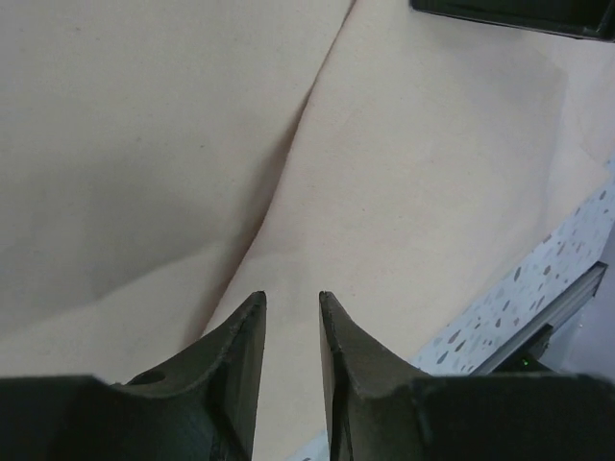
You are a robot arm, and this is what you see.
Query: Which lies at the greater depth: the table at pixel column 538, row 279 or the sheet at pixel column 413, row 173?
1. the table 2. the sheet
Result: 1. the table
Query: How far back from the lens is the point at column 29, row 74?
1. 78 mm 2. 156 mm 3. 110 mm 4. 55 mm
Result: 3. 110 mm
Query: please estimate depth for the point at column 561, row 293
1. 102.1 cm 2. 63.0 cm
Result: 2. 63.0 cm
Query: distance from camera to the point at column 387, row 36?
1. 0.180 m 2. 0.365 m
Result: 1. 0.180 m
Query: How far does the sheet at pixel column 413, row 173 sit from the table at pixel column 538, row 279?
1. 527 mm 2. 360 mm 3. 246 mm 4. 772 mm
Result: 2. 360 mm
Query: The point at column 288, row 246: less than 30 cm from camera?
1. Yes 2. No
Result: 1. Yes
